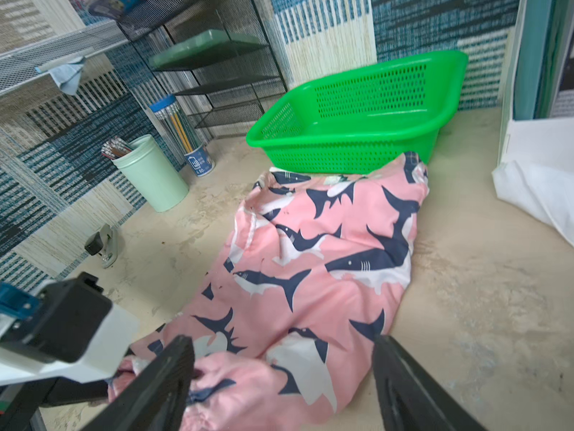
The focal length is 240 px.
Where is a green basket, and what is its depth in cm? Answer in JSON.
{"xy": [343, 123], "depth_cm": 60.0}
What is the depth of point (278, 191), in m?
0.46
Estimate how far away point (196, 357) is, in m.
0.25
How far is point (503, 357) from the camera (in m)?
0.21
